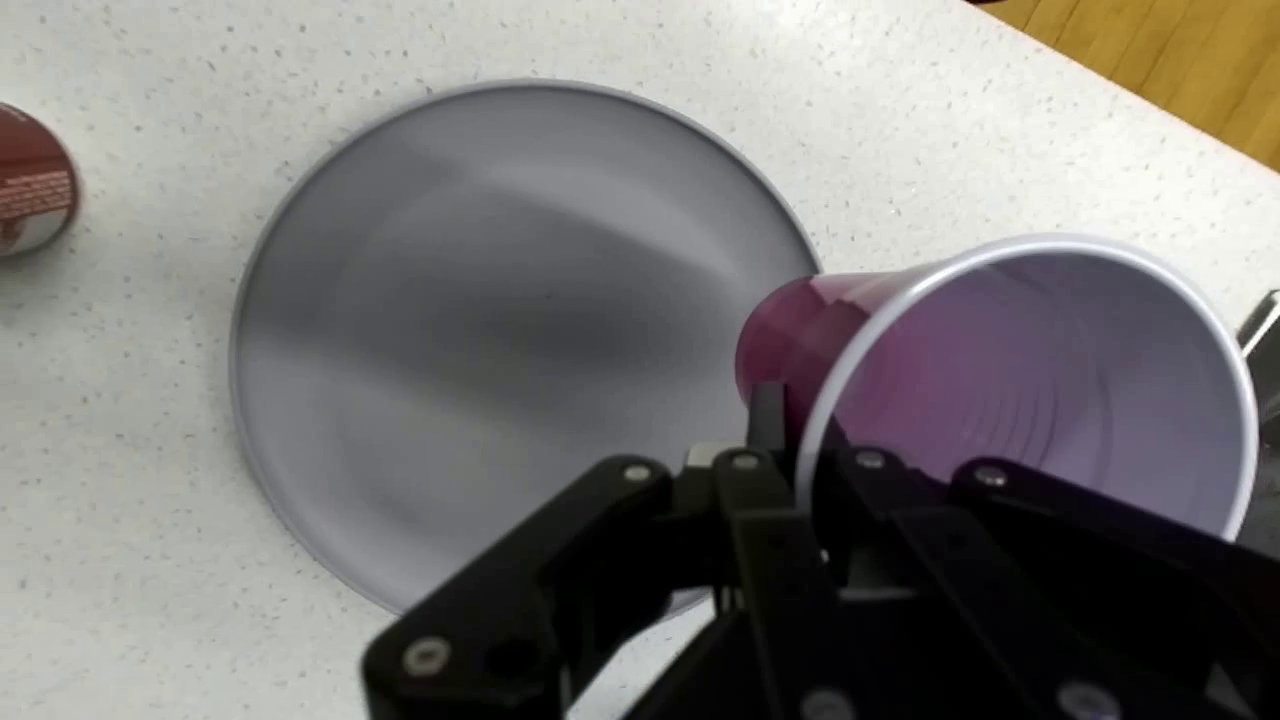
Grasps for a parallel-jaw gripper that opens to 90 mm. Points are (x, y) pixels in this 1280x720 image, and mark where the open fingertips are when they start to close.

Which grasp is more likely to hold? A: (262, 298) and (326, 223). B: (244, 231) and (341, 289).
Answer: B

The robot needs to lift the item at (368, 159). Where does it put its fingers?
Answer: [[302, 140], [391, 230]]

